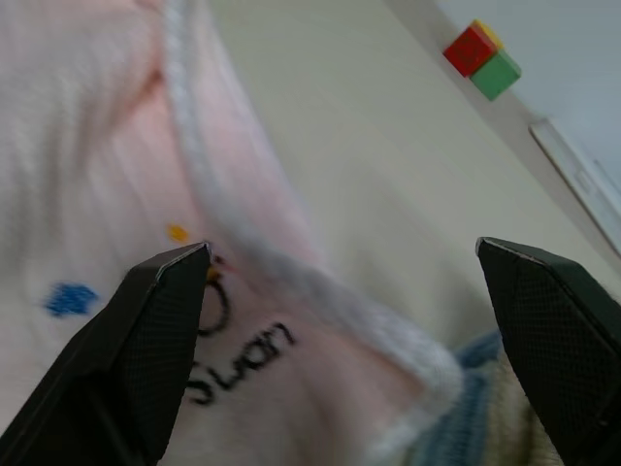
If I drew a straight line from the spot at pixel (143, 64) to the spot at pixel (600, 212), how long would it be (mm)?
About 510 mm.
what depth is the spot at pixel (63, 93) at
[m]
I'd estimate 0.121 m.
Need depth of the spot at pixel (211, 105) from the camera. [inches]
About 6.7 in from the camera.
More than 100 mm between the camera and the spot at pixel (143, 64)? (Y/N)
Y
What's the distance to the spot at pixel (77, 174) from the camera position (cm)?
Estimated at 11.4 cm.
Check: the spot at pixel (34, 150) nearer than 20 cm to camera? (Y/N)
Y
